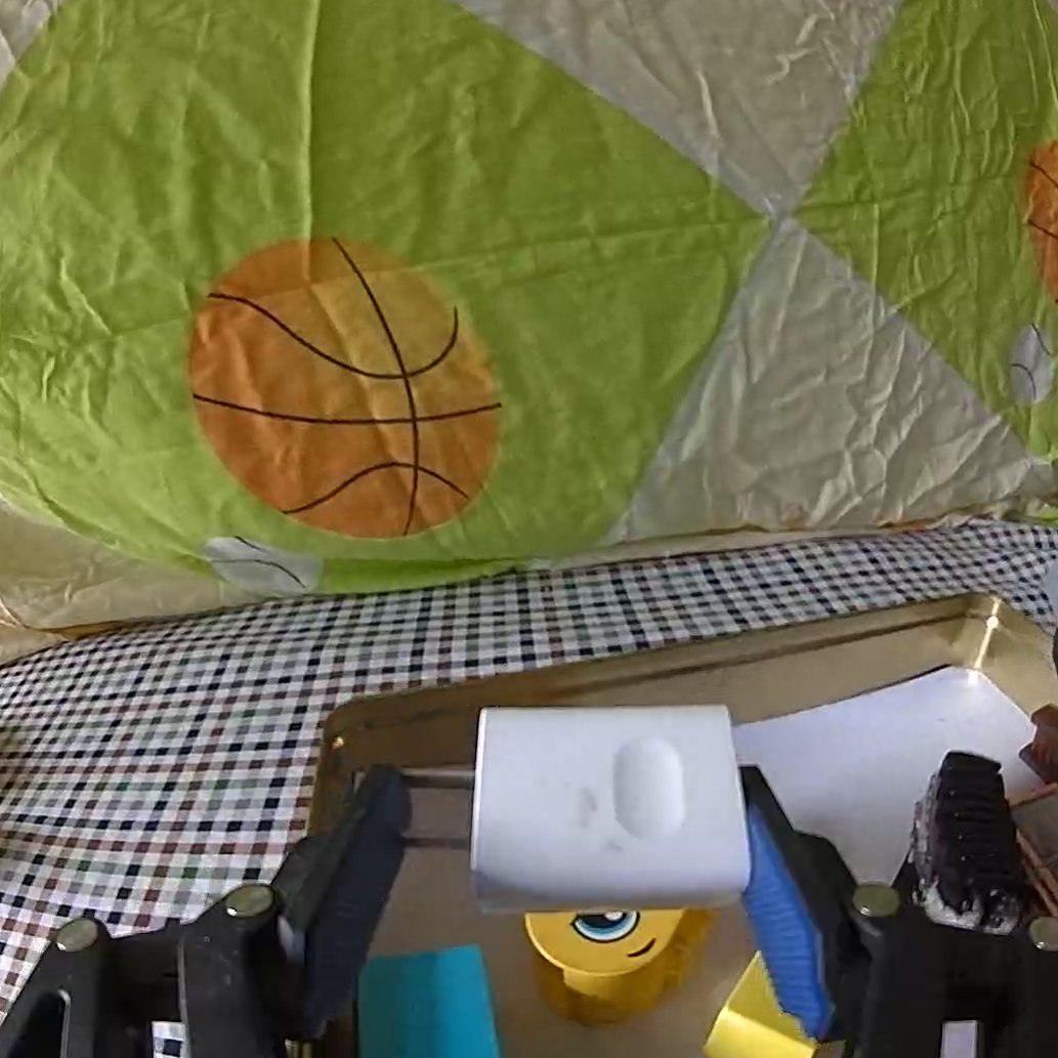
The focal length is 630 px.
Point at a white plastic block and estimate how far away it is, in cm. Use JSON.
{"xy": [608, 805], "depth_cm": 10.3}
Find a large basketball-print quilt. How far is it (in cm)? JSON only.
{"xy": [378, 278], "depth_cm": 25.3}
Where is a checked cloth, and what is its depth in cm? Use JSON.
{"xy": [101, 738], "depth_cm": 25.4}
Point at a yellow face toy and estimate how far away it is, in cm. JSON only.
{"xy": [608, 964], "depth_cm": 12.9}
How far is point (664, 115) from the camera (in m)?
0.241
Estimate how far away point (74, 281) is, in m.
0.204
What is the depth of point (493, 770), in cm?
10.7
